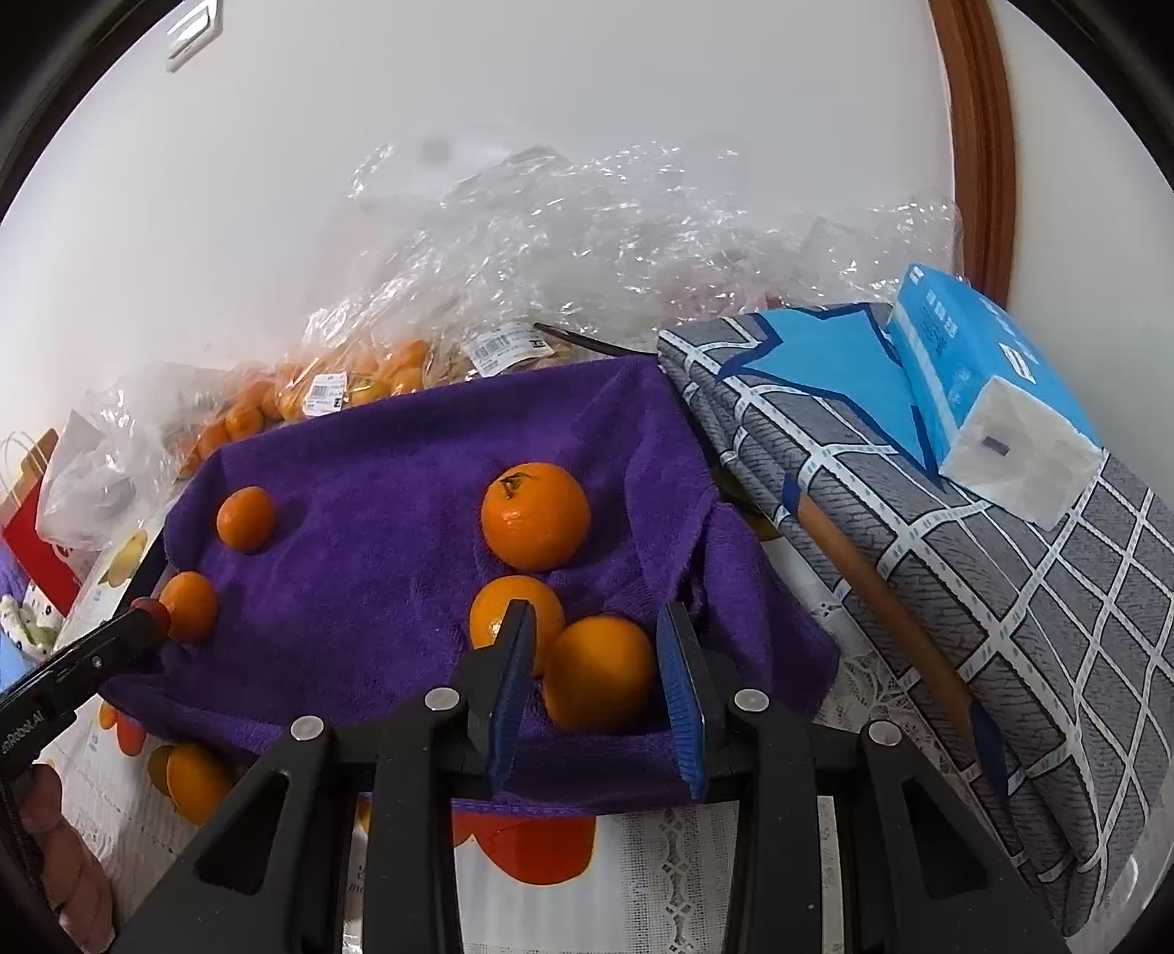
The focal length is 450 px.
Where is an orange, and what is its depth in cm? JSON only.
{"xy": [536, 511], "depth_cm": 16.1}
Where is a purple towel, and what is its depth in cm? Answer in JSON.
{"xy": [348, 614], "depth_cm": 17.3}
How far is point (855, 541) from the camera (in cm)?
12.9
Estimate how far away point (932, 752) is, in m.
0.099
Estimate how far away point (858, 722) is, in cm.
11.7
